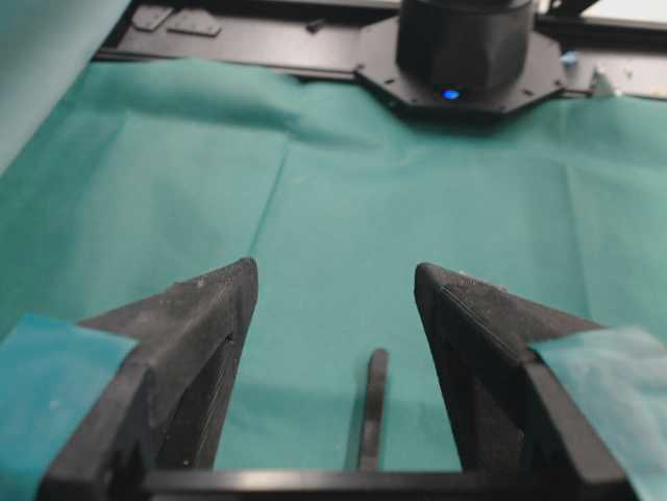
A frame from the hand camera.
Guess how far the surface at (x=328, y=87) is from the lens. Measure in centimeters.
Approx. 65.4 cm
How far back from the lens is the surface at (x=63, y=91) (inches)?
Approx. 24.9 in
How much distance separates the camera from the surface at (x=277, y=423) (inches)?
Approx. 15.7 in
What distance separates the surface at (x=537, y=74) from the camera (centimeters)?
Approx. 65.0 cm
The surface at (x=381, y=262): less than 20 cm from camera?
Nope
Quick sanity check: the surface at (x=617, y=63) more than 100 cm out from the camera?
Nope
